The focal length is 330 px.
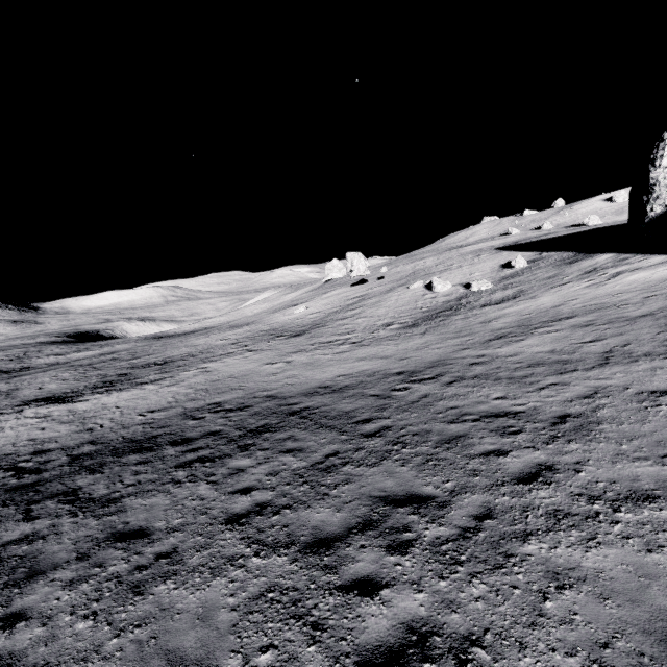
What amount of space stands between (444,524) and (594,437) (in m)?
4.04

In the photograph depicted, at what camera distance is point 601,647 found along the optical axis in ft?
11.4

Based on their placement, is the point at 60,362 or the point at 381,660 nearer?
the point at 381,660

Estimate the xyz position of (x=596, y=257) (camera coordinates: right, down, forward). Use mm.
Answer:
(18716, -5374, 23719)

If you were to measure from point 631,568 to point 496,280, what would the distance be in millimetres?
26791

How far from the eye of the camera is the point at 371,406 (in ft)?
37.8

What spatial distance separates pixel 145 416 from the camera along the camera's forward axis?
16766 millimetres

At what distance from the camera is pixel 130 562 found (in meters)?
6.28

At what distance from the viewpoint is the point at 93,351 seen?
71.4 m

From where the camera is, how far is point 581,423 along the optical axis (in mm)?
7637

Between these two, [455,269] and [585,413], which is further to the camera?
[455,269]

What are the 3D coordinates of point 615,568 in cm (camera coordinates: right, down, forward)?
(359, 299, 425)

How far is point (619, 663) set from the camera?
3.32m

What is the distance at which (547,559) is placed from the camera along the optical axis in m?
4.58

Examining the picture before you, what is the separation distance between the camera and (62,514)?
339 inches

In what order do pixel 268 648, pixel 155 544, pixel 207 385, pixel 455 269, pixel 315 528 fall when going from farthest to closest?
pixel 455 269, pixel 207 385, pixel 155 544, pixel 315 528, pixel 268 648

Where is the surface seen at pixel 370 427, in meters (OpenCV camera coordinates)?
(1.10, 2.81, 9.92)

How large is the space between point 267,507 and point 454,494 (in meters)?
3.87

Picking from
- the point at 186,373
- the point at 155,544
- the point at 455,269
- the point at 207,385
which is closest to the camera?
the point at 155,544

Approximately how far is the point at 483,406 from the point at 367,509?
16.4 feet

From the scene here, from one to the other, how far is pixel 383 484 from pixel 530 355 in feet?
28.5

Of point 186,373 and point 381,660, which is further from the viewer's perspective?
point 186,373

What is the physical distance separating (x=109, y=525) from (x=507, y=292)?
992 inches
